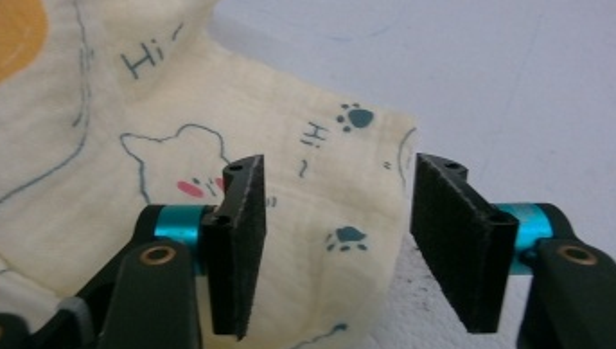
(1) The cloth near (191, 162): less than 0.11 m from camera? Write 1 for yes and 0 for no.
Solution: 0
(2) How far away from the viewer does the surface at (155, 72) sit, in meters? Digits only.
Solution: 0.17
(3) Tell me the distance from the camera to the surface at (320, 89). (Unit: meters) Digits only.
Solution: 0.18
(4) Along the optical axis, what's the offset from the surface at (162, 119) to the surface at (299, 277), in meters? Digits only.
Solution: -0.05
